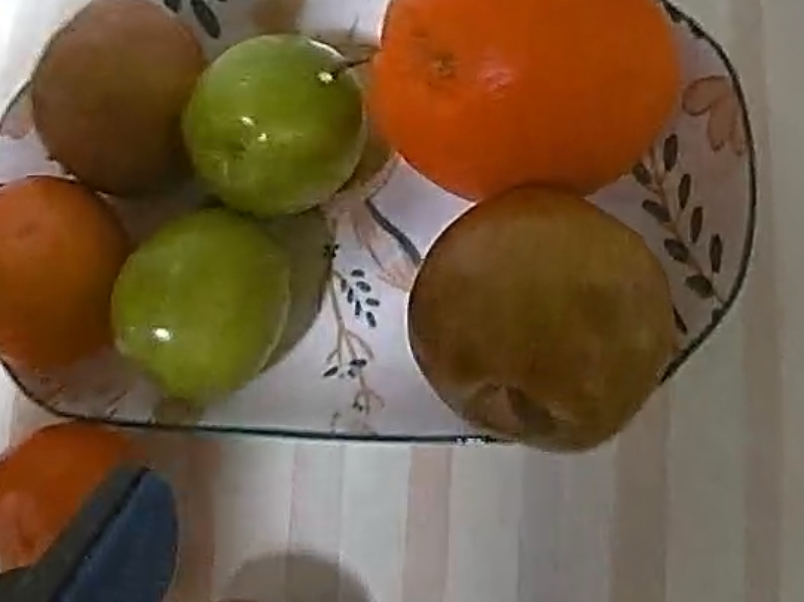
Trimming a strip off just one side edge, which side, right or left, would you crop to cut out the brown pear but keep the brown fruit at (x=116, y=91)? right
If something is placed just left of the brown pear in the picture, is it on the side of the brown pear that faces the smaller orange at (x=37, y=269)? yes
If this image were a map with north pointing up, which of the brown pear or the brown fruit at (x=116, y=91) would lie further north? the brown fruit
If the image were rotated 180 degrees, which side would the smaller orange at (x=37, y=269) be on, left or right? right
